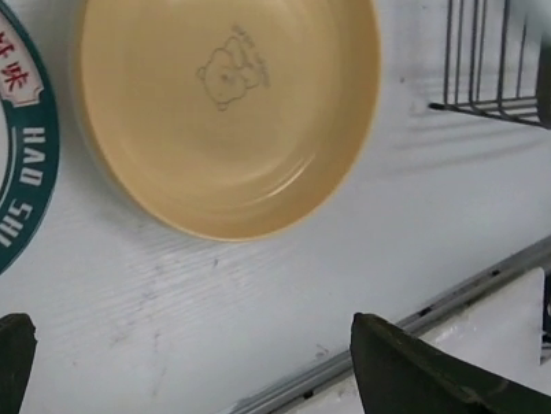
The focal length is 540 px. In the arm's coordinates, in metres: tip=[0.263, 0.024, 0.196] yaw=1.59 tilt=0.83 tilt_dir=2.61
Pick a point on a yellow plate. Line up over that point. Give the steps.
Yellow plate: pixel (226, 76)
Spot straight below the gripper: (37, 236)
Error right in the image: about 0.116 m
Error up in the image: about 0.093 m
Image right, in the arm's axes = (cos(yaw), sin(yaw)) = (cos(1.59), sin(1.59)) = (-0.019, 1.000)
Image up, in the arm's axes = (-sin(yaw), cos(yaw)) = (-1.000, -0.019)
Move = error right * image right + error up * image up = 0.116 * (-0.019, 1.000) + 0.093 * (-1.000, -0.019) = (-0.095, 0.114) m
Goal = tip + move = (0.263, 0.024) + (-0.095, 0.114) = (0.168, 0.138) m
Length of the move = sqrt((-0.095)^2 + 0.114^2) = 0.148 m
Lined up already (within 0.02 m)? 0.148 >= 0.02, so no
